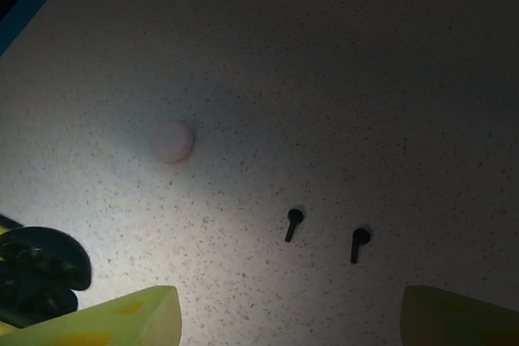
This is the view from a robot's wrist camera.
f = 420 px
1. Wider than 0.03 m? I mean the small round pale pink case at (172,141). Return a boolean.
true
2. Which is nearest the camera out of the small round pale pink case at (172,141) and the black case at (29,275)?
the black case
